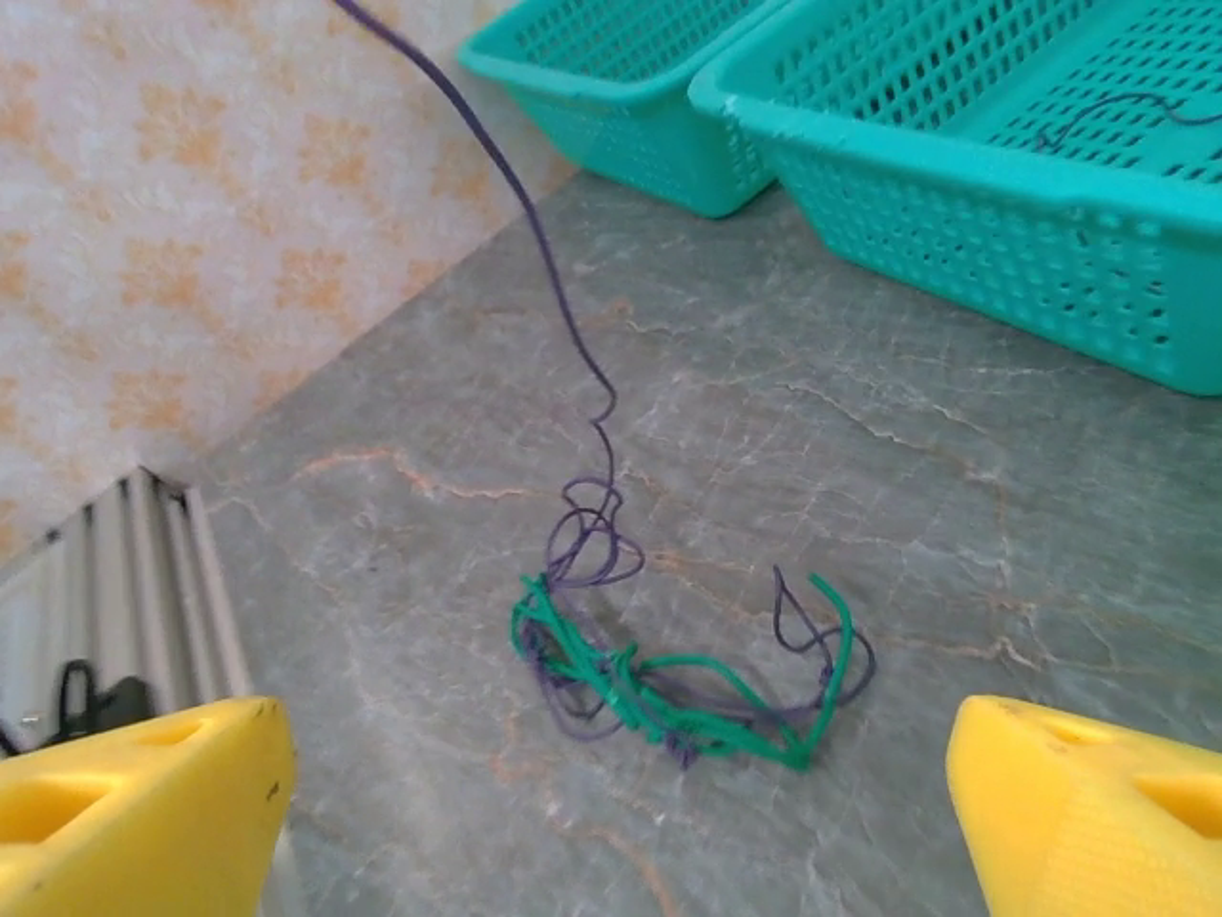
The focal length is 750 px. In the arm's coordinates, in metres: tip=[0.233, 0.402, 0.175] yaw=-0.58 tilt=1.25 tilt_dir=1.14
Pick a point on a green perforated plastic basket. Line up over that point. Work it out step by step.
Green perforated plastic basket: at (875, 75)
Going straight down, the gripper lands: below the picture
Error right in the picture ≈ 0.100 m
Error up in the picture ≈ 0.350 m
Picture right, in the arm's axes = (cos(yaw), sin(yaw)) = (cos(-0.58), sin(-0.58)) = (0.836, -0.548)
Picture up, in the arm's axes = (-sin(yaw), cos(yaw)) = (0.548, 0.836)
Move = error right * picture right + error up * picture up = 0.100 * (0.836, -0.548) + 0.350 * (0.548, 0.836) = (0.275, 0.238) m
New position = tip + move = (0.233, 0.402) + (0.275, 0.238) = (0.508, 0.640) m
Distance to move = sqrt(0.275^2 + 0.238^2) = 0.364 m
Lined up already (within 0.02 m)? 0.364 >= 0.02, so no
